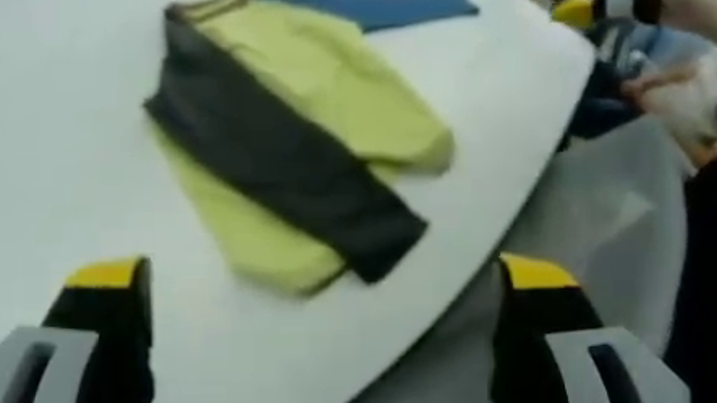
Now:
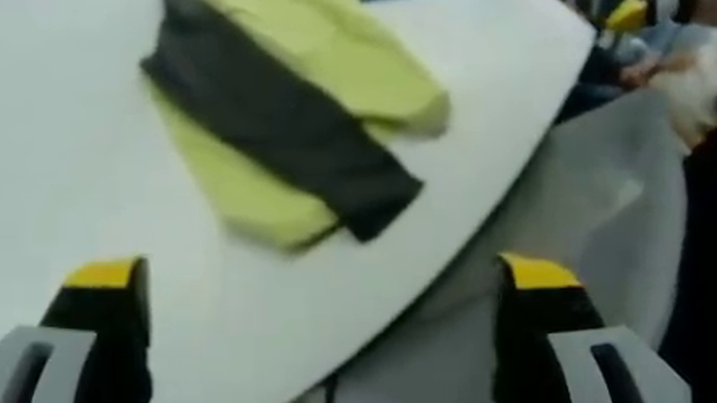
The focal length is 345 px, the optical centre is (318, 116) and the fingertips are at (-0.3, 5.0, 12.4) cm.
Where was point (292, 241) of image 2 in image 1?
[300, 287]
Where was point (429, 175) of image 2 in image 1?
[433, 214]
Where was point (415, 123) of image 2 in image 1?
[419, 163]
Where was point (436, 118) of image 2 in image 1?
[440, 157]
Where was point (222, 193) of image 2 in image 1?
[232, 242]
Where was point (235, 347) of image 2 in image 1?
[248, 386]
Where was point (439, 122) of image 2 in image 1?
[443, 160]
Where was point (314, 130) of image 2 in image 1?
[320, 174]
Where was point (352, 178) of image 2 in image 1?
[358, 221]
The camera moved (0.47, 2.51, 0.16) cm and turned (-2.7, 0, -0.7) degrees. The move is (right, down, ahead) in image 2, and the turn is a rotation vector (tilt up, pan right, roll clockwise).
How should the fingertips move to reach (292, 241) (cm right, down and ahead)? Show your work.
Match in image 1: (300, 287)
Lens distortion: too large to triangulate
Depth by eye ≈ 24.3 cm
Right of the camera ≈ -1.9 cm
Down from the camera ≈ 9.3 cm
From the fingertips = (right, down, depth) - fingertips = (-1.9, 9.3, 24.3) - (-0.3, 5.0, 12.4) = (-1.6, 4.3, 11.9) cm
Between the fingers? no
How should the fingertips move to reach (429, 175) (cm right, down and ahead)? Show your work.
Match in image 1: (433, 214)
Lens distortion: too large to triangulate
Depth by eye ≈ 31.2 cm
Right of the camera ≈ 10.5 cm
Down from the camera ≈ 5.6 cm
From the fingertips = (right, down, depth) - fingertips = (10.5, 5.6, 31.2) - (-0.3, 5.0, 12.4) = (10.8, 0.6, 18.8) cm
Between the fingers? no
